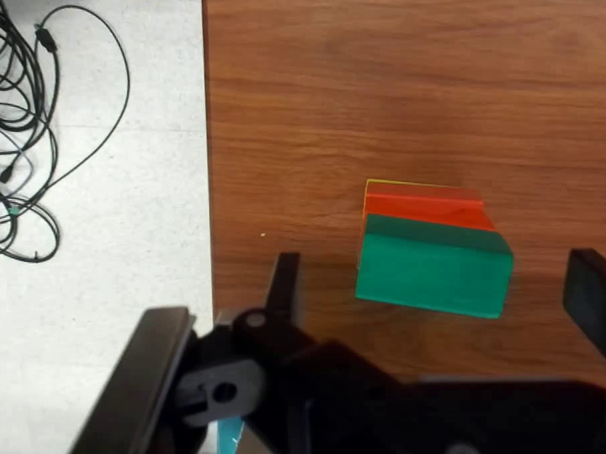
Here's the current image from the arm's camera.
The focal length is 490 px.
(1) In this image, is the green block @ [435, 266] narrower than 0.02 metres?
A) No
B) Yes
Solution: A
(2) Estimate how far from the lens the green block @ [435, 266] is.
A) 0.22 metres
B) 0.12 metres
Solution: A
(3) how long is the green block @ [435, 266]
A) 0.07 metres
B) 0.11 metres
Solution: A
